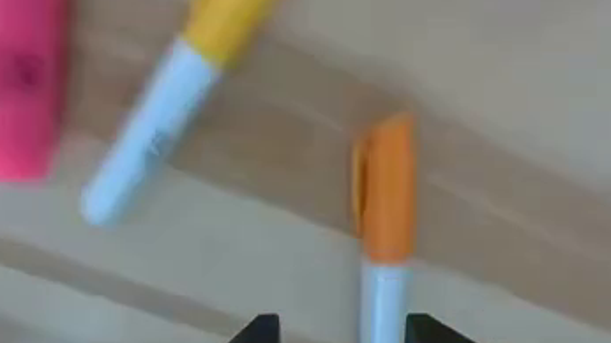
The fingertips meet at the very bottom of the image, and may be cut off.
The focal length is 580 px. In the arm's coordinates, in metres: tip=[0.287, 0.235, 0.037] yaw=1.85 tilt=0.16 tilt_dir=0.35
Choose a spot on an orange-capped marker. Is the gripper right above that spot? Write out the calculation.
Orange-capped marker: pixel (385, 145)
Where the gripper would land: (327, 226)
Gap right in the picture ≈ 0.012 m
Gap up in the picture ≈ 0.023 m
Picture right, in the arm's axes = (cos(yaw), sin(yaw)) = (cos(1.85), sin(1.85)) = (-0.276, 0.961)
Picture up, in the arm's axes = (-sin(yaw), cos(yaw)) = (-0.961, -0.276)
Move = gap right · picture right + gap up · picture up = 0.012 · (-0.276, 0.961) + 0.023 · (-0.961, -0.276) = (-0.025, 0.005) m
Goal = tip + move = (0.287, 0.235) + (-0.025, 0.005) = (0.262, 0.240) m
Length of the move = √((-0.025)² + 0.005²) = 0.025 m
Lined up (within 0.02 m)? 0.025 ≥ 0.02, so no
